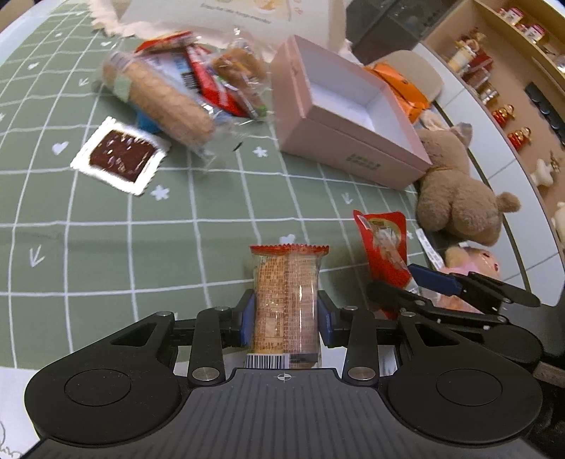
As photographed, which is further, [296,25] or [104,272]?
[296,25]

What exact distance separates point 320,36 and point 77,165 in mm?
436

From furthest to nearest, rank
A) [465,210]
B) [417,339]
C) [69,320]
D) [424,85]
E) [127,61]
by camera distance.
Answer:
[424,85] → [465,210] → [127,61] → [69,320] → [417,339]

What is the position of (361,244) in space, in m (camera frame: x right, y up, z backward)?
(0.082, -0.011, -0.268)

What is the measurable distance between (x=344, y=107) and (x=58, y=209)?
415mm

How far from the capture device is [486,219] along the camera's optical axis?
0.889 feet

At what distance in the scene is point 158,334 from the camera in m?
0.075

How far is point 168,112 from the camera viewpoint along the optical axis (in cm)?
18.4

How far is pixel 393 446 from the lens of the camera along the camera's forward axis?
0.117ft

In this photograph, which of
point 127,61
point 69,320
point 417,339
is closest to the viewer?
point 417,339

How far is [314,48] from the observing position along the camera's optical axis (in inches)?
12.78

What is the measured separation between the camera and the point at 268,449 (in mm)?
38

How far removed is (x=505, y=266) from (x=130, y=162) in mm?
1238

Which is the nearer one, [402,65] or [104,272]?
[104,272]

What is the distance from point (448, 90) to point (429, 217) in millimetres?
1106

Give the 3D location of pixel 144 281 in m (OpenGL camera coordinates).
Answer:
(-0.091, -0.032, -0.155)

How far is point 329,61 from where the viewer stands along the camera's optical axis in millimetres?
347

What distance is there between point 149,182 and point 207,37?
29.1cm

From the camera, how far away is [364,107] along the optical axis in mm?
434

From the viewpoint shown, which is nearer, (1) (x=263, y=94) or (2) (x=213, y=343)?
(2) (x=213, y=343)

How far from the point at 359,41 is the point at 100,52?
179.1 centimetres

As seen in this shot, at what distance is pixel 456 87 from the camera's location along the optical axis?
3.024 ft

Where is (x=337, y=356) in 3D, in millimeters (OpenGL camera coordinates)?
(44, -100, -196)
